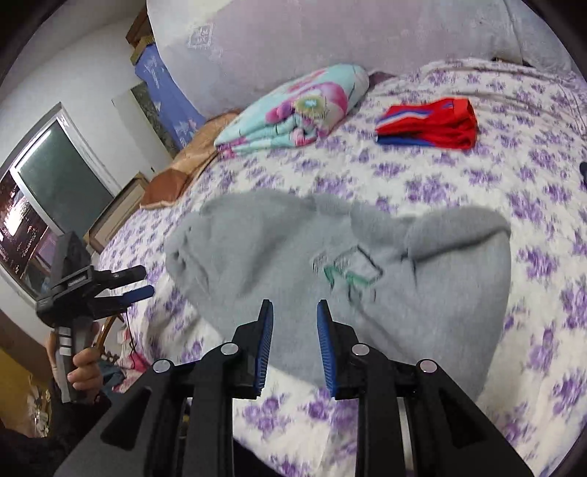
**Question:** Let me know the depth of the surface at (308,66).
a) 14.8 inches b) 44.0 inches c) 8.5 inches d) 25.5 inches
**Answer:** d

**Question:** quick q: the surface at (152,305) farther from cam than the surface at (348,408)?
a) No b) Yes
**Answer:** b

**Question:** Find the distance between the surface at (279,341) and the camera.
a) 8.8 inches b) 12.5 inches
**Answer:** a

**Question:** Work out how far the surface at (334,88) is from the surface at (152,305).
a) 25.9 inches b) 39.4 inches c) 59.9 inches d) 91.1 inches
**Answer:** a

